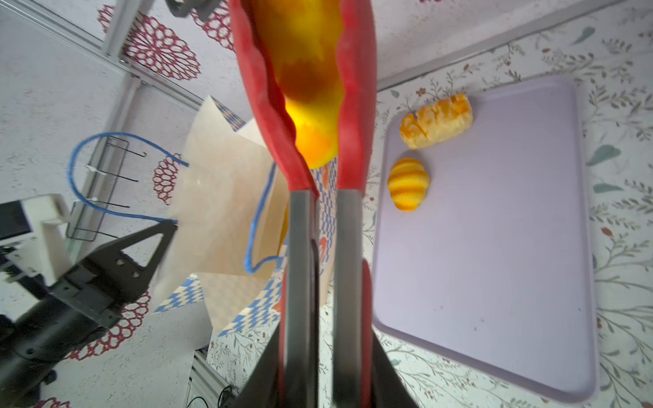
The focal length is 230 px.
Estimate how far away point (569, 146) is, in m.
0.29
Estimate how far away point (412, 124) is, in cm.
40.2
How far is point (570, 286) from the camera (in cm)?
26.6
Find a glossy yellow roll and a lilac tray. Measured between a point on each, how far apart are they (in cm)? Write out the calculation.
Glossy yellow roll: pixel (409, 180), depth ≈ 38.3 cm
Lilac tray: pixel (484, 279), depth ≈ 31.8 cm
Offset across the image ≈ 15.6 cm
Depth offset = 38.3 − 31.8 = 6.5 cm
Total distance = √(offset across the image² + depth offset²) = √(15.6² + 6.5²) = 16.9 cm
